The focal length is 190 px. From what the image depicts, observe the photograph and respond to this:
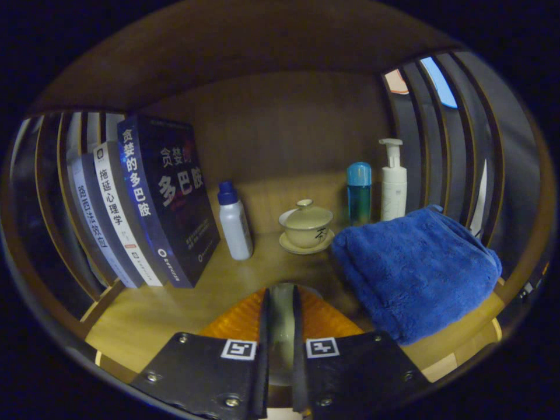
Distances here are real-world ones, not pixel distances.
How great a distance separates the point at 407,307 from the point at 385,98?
38.7cm

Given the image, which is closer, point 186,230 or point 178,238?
point 178,238

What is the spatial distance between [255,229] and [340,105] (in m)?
0.323

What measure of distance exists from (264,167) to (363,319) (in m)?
0.303

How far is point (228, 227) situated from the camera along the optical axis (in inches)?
10.54

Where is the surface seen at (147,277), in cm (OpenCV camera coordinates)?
(-20.4, 11.6, 22.2)

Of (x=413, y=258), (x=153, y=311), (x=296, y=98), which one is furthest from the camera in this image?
(x=296, y=98)

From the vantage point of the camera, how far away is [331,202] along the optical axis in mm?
360

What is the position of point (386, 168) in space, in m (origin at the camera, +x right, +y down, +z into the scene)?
(0.169, -0.078, 0.266)

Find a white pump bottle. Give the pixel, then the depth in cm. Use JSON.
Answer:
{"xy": [392, 184], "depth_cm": 26.2}

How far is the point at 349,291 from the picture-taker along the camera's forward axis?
0.189m

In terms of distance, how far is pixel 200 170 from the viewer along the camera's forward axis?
0.328 metres

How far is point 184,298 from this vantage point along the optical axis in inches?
8.12

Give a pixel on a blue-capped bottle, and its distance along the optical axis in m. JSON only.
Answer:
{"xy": [359, 192], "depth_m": 0.257}

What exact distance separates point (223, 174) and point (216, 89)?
0.639 feet

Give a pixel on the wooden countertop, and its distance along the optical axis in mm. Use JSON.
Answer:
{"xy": [168, 315], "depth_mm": 173}

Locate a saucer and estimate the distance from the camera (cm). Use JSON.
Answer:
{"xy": [298, 251], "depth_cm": 27.3}

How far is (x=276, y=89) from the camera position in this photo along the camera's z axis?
28.0cm

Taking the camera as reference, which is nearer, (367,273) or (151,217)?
(367,273)

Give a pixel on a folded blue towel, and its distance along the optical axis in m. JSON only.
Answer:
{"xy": [416, 265], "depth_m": 0.138}

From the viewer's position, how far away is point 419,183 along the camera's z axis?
0.874ft

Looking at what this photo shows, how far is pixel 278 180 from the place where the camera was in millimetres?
344

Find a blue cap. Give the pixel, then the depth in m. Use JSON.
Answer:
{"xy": [227, 193], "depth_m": 0.263}
